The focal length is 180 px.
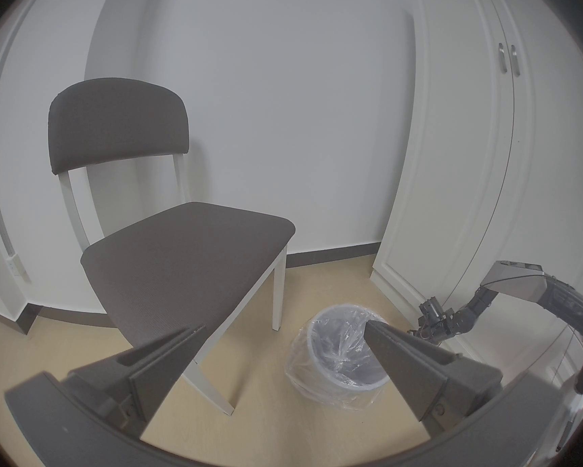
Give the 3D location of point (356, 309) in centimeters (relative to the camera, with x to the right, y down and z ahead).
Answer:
(17.9, 20.6, 44.1)

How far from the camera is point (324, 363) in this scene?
368 mm

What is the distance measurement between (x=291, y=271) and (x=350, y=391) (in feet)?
2.273

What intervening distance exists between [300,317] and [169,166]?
781 millimetres

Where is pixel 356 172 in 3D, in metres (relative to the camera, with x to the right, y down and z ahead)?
(0.329, -0.306, 0.838)

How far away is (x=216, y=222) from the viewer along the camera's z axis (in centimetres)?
38.4

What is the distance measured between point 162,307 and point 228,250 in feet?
0.471

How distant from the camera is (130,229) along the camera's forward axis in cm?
31.4

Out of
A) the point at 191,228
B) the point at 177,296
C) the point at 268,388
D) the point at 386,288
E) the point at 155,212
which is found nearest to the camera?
the point at 177,296

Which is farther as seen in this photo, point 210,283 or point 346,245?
point 346,245

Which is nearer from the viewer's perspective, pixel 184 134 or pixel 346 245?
pixel 184 134

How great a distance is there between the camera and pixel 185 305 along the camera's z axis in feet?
0.577

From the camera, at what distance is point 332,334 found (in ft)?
1.374

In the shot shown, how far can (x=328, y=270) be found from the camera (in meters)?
0.973

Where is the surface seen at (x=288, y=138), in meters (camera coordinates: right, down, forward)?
(-0.009, -0.384, 0.663)

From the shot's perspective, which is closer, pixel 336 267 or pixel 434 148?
pixel 434 148

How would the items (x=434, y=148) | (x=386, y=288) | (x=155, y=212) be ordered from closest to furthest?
(x=434, y=148) → (x=155, y=212) → (x=386, y=288)

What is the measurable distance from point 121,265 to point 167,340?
26.2cm

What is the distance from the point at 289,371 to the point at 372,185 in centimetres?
92.5

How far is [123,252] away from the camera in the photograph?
0.775ft

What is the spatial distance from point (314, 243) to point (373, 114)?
2.385ft

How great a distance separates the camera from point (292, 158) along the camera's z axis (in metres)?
0.706

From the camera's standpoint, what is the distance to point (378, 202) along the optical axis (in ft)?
3.196
